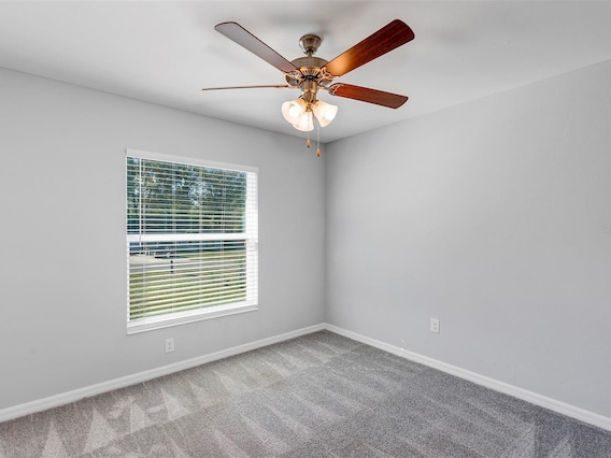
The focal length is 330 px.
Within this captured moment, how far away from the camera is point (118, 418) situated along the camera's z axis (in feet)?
7.21

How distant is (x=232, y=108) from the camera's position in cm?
292

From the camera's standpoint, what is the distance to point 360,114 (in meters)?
3.09

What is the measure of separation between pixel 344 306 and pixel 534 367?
1.88 meters

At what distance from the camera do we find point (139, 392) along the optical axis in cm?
254

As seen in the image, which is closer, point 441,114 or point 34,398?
point 34,398

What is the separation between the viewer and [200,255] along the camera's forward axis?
3148 mm

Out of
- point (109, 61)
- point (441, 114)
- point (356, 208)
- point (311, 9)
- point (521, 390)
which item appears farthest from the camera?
point (356, 208)

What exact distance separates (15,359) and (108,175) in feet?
4.65

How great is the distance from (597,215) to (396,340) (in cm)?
195

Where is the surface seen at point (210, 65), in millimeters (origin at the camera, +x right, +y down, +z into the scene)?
(-625, -1075, 2154)

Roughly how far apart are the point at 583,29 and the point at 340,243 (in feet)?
8.88

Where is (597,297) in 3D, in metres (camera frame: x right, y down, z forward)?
(1.92, 0.45, 2.24)

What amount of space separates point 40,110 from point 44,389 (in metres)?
1.97

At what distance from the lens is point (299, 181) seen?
152 inches

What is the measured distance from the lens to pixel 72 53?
1.99 metres

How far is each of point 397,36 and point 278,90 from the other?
1.33m

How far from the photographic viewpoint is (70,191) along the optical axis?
7.87 feet

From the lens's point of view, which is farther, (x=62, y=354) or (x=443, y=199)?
(x=443, y=199)

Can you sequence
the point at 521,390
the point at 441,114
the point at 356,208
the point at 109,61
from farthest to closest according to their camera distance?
the point at 356,208 → the point at 441,114 → the point at 521,390 → the point at 109,61

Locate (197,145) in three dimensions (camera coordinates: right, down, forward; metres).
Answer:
(-1.01, -0.78, 3.05)

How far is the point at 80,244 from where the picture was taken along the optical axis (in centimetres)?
244

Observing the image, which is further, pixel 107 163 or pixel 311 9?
pixel 107 163
